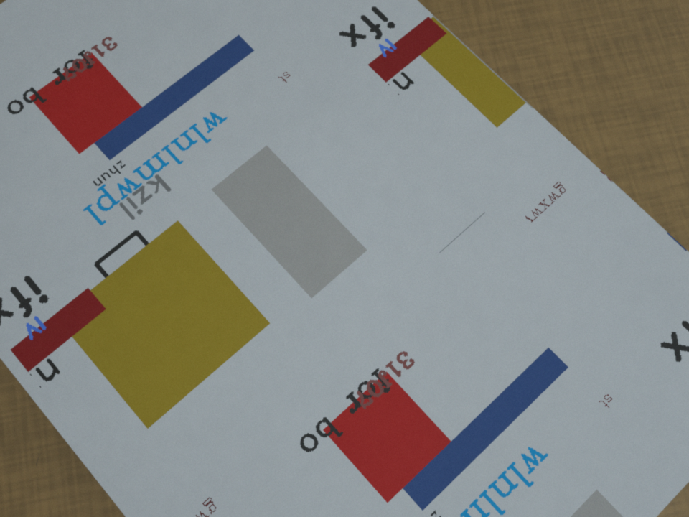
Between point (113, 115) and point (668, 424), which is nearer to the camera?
point (668, 424)

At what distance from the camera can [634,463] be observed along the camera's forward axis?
219 mm

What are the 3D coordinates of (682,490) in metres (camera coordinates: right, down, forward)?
(0.098, 0.067, 0.230)

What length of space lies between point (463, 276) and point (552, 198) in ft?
0.124

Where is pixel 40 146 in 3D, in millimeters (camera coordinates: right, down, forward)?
(-93, -34, 244)

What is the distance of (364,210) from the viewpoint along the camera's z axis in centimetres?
23.9

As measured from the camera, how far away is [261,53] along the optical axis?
0.837 ft

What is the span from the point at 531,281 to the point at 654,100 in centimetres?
8.5

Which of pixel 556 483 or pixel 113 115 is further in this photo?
pixel 113 115

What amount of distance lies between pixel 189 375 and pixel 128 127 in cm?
8.0

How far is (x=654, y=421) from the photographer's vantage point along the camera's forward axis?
8.75 inches

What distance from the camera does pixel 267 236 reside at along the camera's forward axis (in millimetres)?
236

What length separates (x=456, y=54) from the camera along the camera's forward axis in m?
0.256

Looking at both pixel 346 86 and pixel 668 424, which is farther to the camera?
pixel 346 86

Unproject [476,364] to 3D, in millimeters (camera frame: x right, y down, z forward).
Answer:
(38, 30, 226)

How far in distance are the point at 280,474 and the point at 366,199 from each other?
84 mm

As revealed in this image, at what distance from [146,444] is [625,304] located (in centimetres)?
14.2

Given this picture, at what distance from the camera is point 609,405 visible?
223 millimetres

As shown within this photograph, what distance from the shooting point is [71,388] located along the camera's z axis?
0.727ft

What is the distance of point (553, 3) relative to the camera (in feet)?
0.916

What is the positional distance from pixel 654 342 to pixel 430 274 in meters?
0.067
